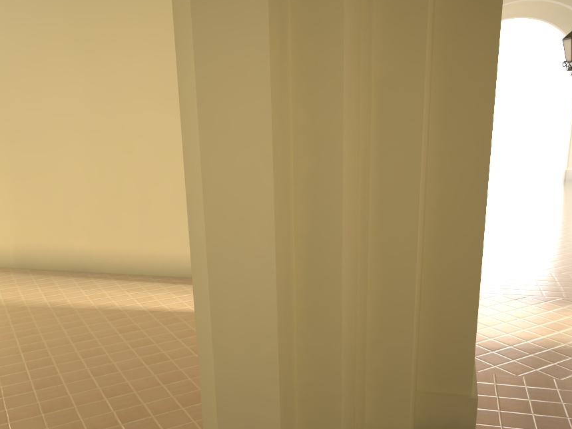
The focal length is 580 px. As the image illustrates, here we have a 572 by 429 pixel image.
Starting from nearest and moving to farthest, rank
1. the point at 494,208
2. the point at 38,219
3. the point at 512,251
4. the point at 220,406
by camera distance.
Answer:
1. the point at 220,406
2. the point at 38,219
3. the point at 512,251
4. the point at 494,208

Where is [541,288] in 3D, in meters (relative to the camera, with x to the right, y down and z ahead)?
(4.06, 1.16, 9.18)

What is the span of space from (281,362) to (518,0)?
2028cm

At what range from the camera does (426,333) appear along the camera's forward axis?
187 inches

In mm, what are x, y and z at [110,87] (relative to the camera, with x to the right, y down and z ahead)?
(-2917, -2083, 10118)

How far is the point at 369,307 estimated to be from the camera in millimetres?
3810

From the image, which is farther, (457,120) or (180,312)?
(180,312)

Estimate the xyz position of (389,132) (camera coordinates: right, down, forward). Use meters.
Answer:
(0.62, -0.49, 3.61)

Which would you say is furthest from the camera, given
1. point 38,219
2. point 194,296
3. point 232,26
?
point 38,219

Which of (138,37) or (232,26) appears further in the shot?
(138,37)

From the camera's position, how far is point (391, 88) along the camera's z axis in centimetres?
357

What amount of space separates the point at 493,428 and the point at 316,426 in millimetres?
2511

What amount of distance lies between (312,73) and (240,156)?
57 cm

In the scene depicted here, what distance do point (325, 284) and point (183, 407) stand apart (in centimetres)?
310

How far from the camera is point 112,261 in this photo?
1068cm

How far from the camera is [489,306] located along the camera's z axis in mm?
8350

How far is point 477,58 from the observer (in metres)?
4.35

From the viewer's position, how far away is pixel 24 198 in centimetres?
1096

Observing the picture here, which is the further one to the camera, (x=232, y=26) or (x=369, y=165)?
(x=369, y=165)

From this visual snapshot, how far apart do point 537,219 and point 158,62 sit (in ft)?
34.3

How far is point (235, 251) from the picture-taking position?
110 inches

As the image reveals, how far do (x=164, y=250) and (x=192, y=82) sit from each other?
7.58m

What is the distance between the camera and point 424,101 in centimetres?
358
